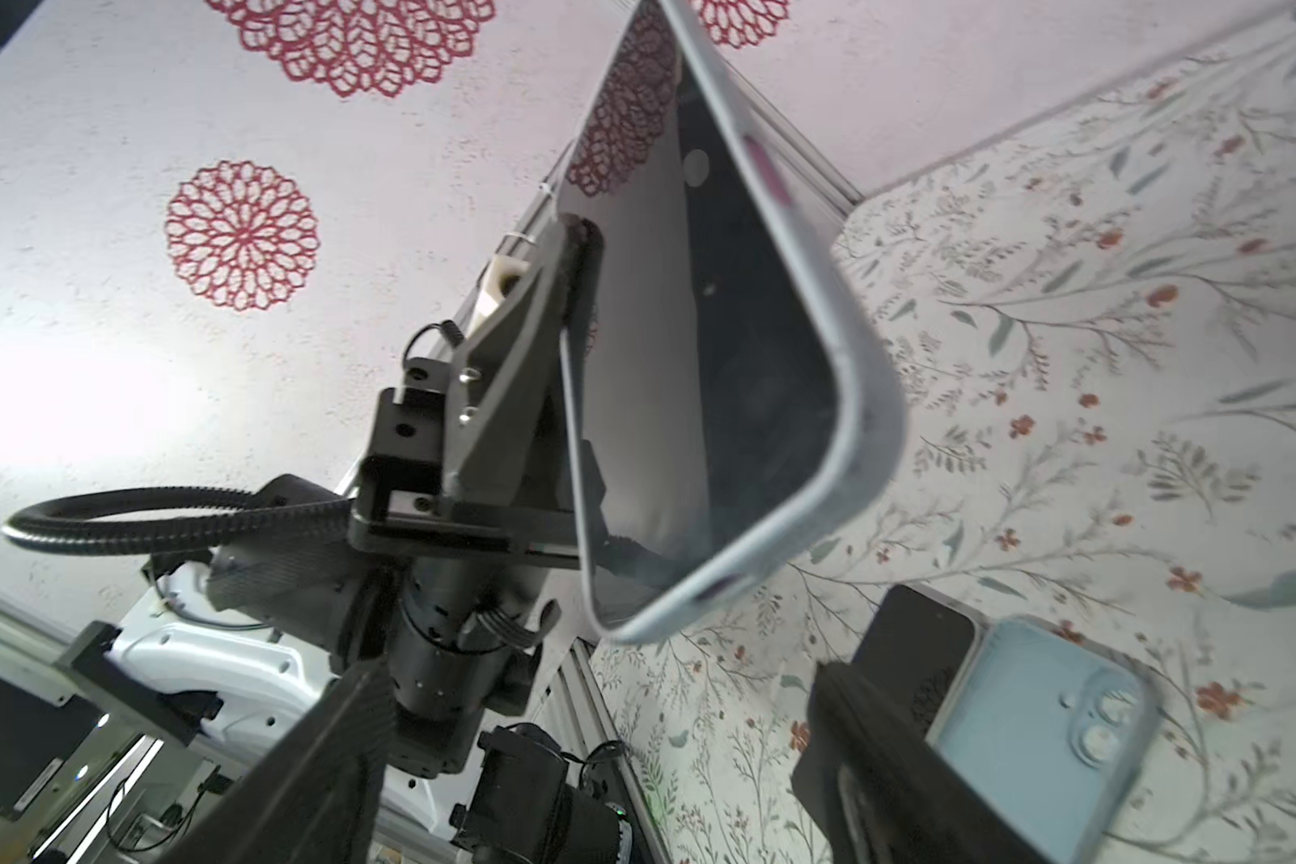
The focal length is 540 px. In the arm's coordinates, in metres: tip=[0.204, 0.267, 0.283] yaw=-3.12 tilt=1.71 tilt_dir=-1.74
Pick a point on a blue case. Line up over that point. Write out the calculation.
Blue case: pixel (1048, 729)
Going straight down, the gripper lands: below the picture
Offset right in the picture ≈ 0.017 m
Offset up in the picture ≈ 0.137 m
Picture right, in the arm's axes = (cos(yaw), sin(yaw)) = (cos(-3.12), sin(-3.12)) = (-1.000, -0.022)
Picture up, in the arm's axes = (-sin(yaw), cos(yaw)) = (0.022, -1.000)
Move = offset right × picture right + offset up × picture up = 0.017 × (-1.000, -0.022) + 0.137 × (0.022, -1.000) = (-0.014, -0.137) m
New position = tip + move = (0.204, 0.267) + (-0.014, -0.137) = (0.190, 0.130) m
Distance to move = √((-0.014)² + (-0.137)²) = 0.138 m
Already lined up (within 0.02 m)? 0.138 ≥ 0.02, so no
